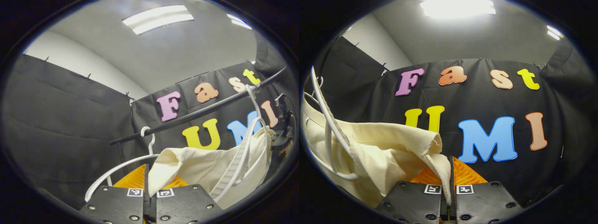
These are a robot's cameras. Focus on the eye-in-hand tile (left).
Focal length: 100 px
Which would the camera see as farther away: point column 114, row 106 or the black rail at column 200, row 113?
[A] the black rail at column 200, row 113 [B] point column 114, row 106
Answer: B
the depth at point column 121, row 96?
[A] 638.3 cm [B] 139.1 cm [C] 297.9 cm
Answer: B
In three-dimensional space, how far apart are the black rail at column 200, row 113 and point column 115, row 120?
[A] 38.1 cm [B] 96.3 cm [C] 24.0 cm [D] 60.6 cm
Answer: B
Okay, how far behind point column 167, row 134 does point column 152, row 55 sit?
[A] 91.2 cm [B] 54.8 cm
Answer: A
